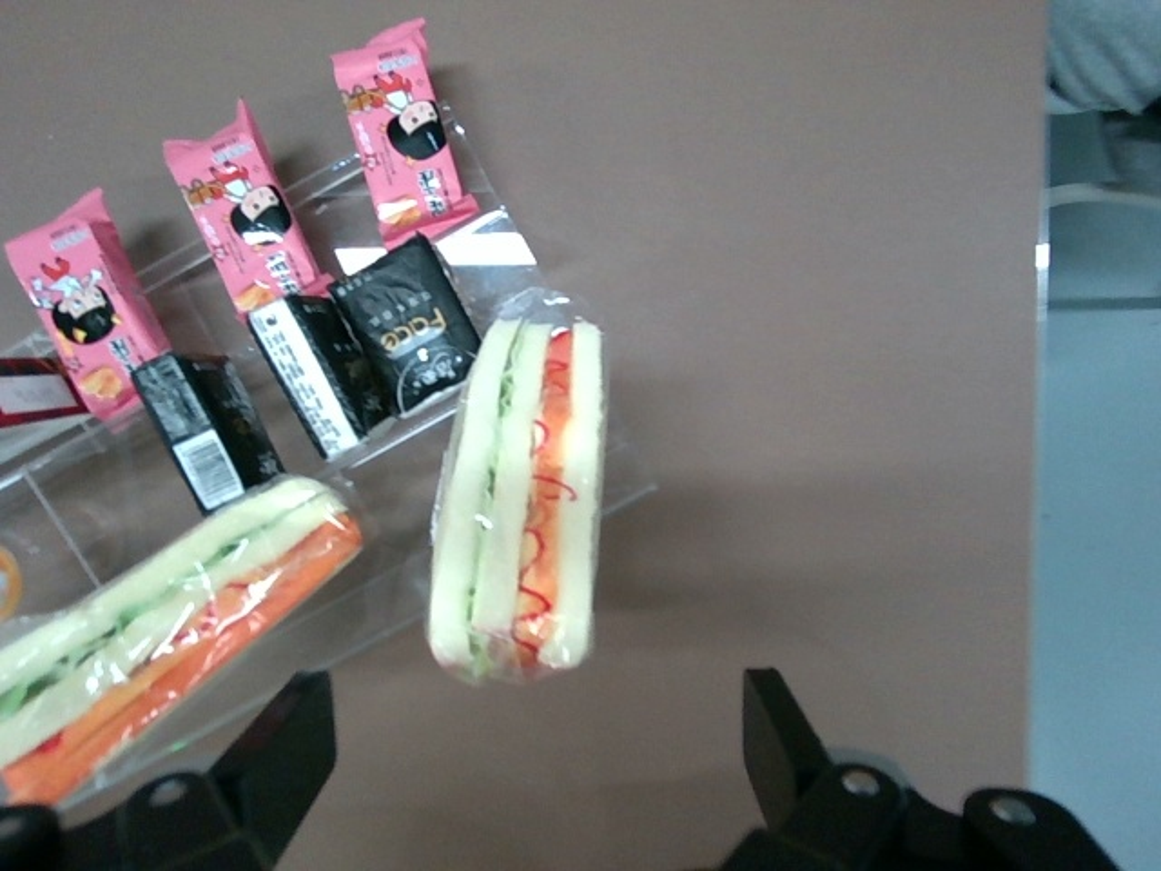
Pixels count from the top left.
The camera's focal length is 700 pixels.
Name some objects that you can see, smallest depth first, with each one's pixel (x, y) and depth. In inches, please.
wrapped sandwich: [78, 686], 8.9 in
wrapped sandwich: [516, 525], 9.2 in
black snack package: [200, 407], 12.2 in
black snack package: [323, 372], 12.2 in
black snack package: [403, 311], 13.0 in
pink snack package: [385, 86], 14.7 in
pink snack package: [231, 187], 14.8 in
pink snack package: [82, 283], 14.9 in
clear plastic tray: [82, 501], 17.6 in

